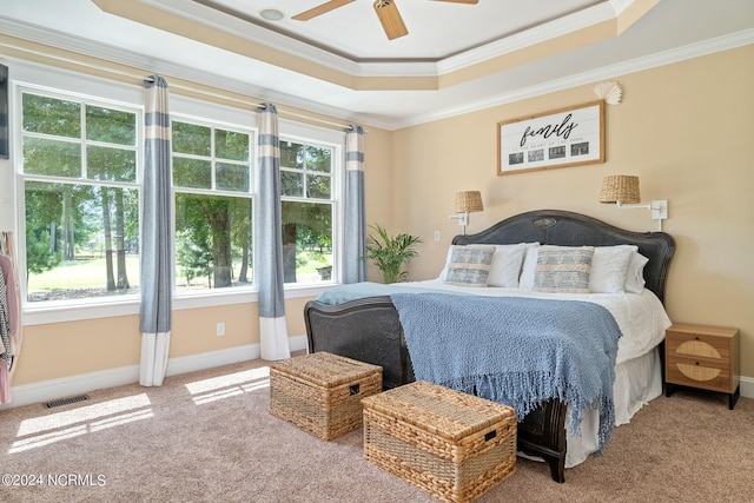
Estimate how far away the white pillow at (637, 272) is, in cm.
350.9
